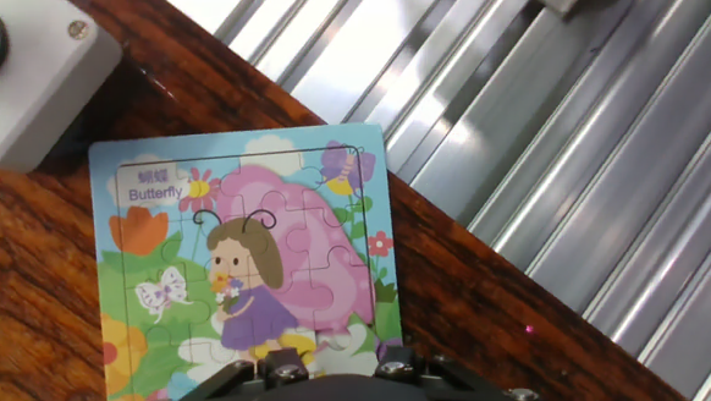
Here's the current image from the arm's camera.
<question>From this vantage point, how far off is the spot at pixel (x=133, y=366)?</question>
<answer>10.7 in</answer>
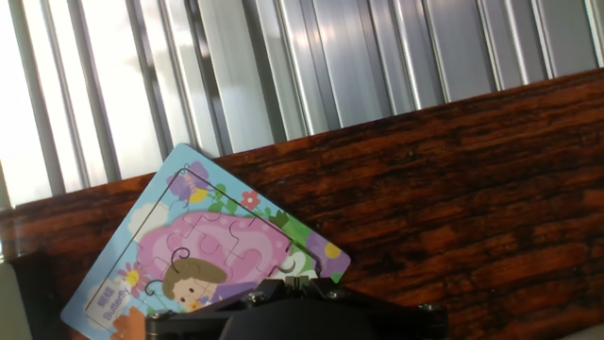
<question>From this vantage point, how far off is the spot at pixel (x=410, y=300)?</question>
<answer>12.1 in</answer>
